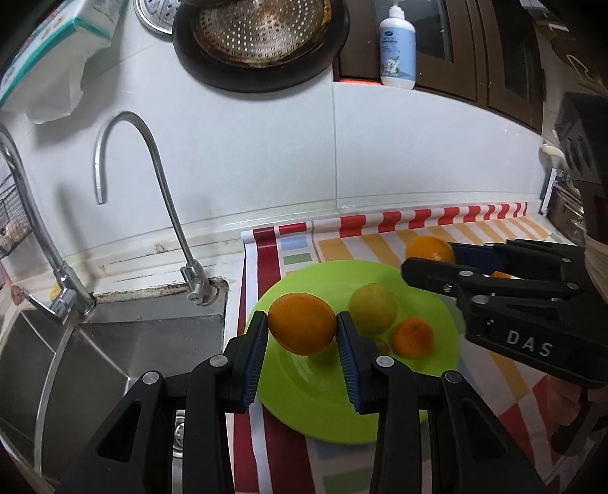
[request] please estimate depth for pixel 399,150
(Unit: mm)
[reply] 326
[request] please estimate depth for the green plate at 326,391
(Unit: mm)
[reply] 182
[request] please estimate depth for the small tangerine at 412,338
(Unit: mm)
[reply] 184
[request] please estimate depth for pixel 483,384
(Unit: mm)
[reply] 156
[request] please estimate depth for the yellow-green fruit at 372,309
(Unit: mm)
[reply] 207
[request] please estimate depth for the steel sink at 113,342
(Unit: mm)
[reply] 253
